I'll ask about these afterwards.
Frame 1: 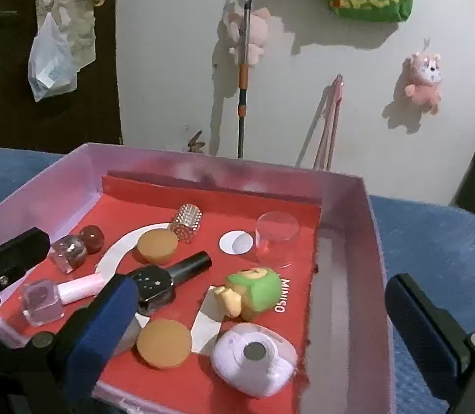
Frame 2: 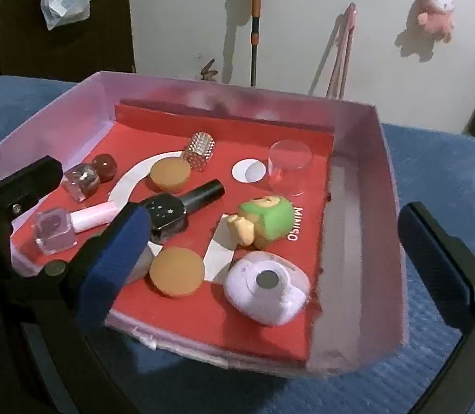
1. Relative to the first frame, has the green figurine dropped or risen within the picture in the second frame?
Risen
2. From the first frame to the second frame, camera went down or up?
Down
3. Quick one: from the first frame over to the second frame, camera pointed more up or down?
Down
